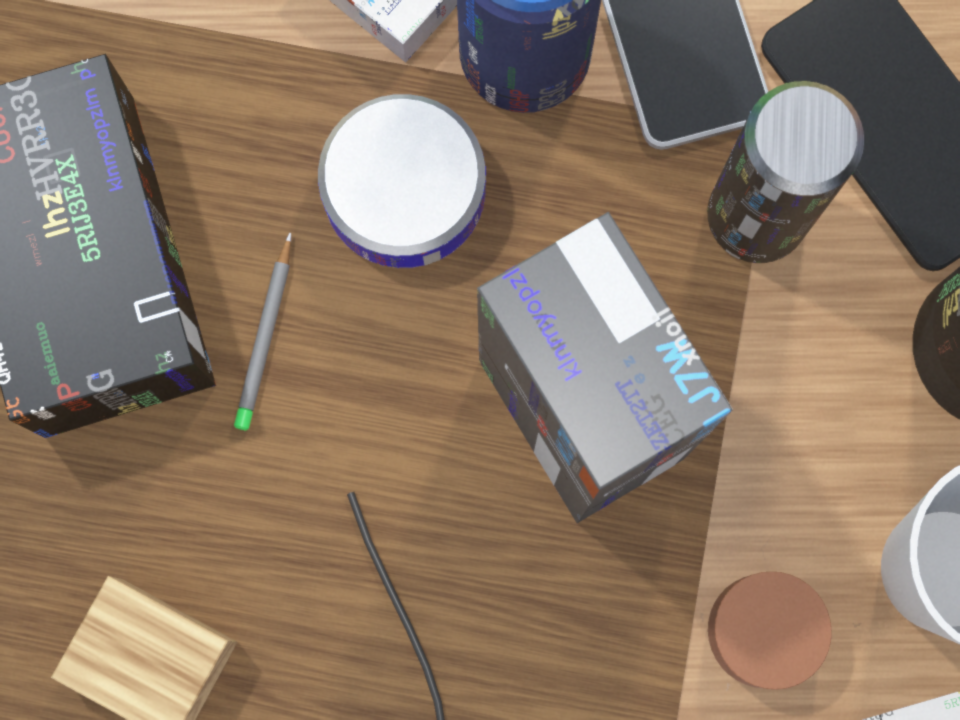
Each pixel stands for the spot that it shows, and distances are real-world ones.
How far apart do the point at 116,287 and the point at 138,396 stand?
5.9 centimetres

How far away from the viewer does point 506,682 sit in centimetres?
80.5

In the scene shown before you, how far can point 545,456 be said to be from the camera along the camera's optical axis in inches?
30.76

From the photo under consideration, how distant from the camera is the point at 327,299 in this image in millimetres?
841

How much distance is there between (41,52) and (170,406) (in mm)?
206

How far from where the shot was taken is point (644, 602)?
81.2cm

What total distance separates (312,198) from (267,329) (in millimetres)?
75

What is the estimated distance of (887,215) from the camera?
84.1cm

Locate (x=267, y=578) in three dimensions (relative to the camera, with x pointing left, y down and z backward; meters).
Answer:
(0.107, 0.110, -0.815)

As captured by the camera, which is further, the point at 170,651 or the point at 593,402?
the point at 170,651

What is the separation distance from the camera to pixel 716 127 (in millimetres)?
848

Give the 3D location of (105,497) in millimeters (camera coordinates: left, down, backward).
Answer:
(190, 70, -823)

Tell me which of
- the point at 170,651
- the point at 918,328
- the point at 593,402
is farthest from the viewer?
the point at 918,328

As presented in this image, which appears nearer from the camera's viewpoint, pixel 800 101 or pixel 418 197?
pixel 800 101

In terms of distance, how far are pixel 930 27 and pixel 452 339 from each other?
0.307 m

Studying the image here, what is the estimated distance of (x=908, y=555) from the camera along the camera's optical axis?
2.339 ft

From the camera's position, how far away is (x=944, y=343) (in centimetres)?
78.0
